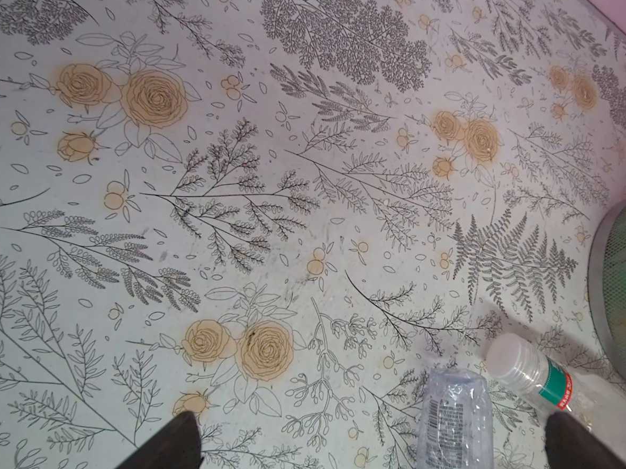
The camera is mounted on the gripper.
Work out how far the point at (200, 306) is from the point at (264, 185).
(A) 91 millimetres (B) 50 millimetres
Answer: (A) 91 millimetres
How far from the point at (306, 88) is the point at (25, 230)?
(A) 286 millimetres (B) 202 millimetres (C) 100 millimetres (D) 142 millimetres
Answer: (B) 202 millimetres
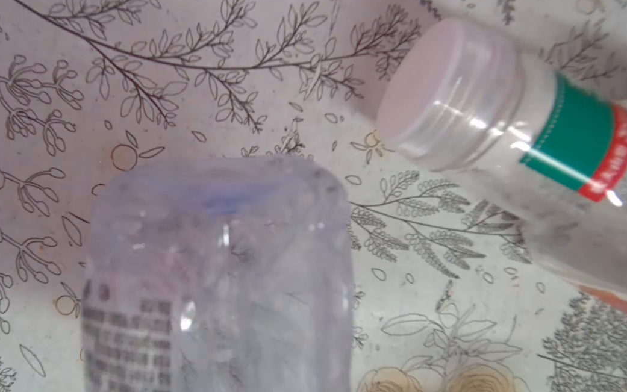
Work out how far the point at (367, 37) is from the point at (558, 53).
(A) 78 millimetres (B) 49 millimetres
Answer: (A) 78 millimetres
How far from the point at (2, 118) is the point at (552, 232)?
(A) 182 millimetres (B) 385 millimetres (C) 1726 millimetres (D) 816 millimetres
Answer: (A) 182 millimetres
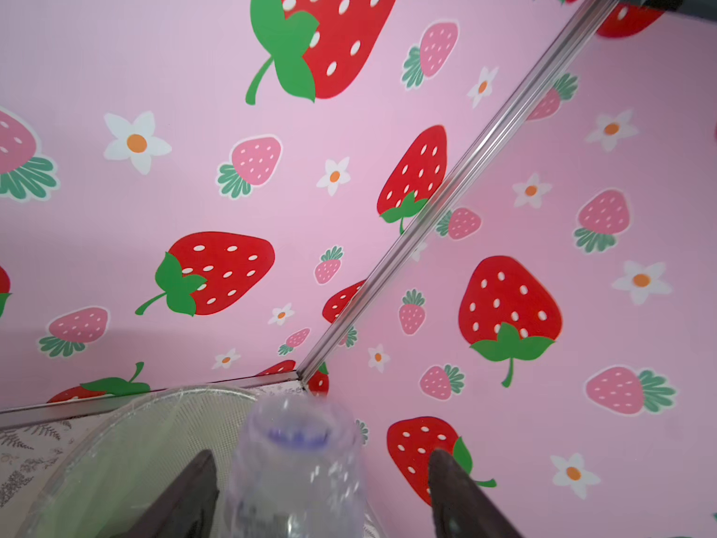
Work out how far the point at (50, 194) is from the point at (165, 457).
(A) 369 millimetres (B) 259 millimetres
Answer: (B) 259 millimetres
How far from the point at (639, 393) is the point at (628, 136)?
(A) 373 millimetres (B) 215 millimetres
Answer: (A) 373 millimetres
